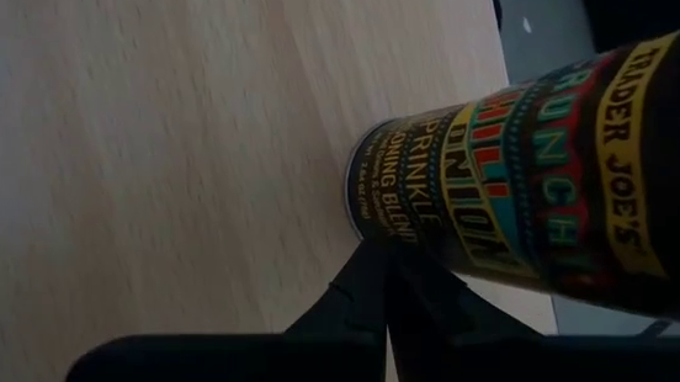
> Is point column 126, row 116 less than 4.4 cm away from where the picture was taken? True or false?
false
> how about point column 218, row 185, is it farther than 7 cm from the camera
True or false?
true
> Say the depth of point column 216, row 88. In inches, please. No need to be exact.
4
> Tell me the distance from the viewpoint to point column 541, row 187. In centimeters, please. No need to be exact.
7
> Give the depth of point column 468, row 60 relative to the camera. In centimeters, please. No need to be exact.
15
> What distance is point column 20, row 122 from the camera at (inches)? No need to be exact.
4
